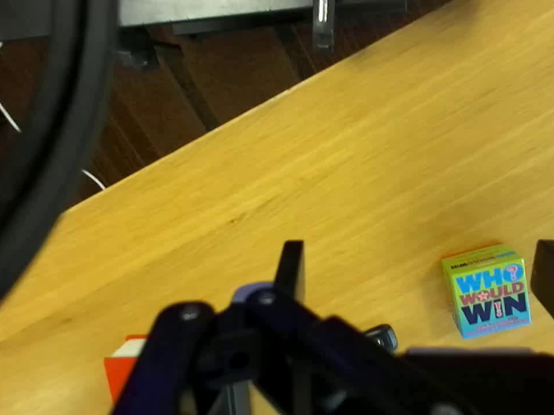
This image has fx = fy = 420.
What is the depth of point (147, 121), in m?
1.219
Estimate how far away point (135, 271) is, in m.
0.537
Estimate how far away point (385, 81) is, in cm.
47.5
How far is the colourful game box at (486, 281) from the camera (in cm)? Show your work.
True size ≈ 10.4 cm
Edge pixels: (479, 249), (498, 331)
Size in pixels = √((498 - 479)² + (331 - 249)²) = 84 px
Depth = focal length × true size / size in pixels = 420 × 10.4 / 84 = 52.0 cm
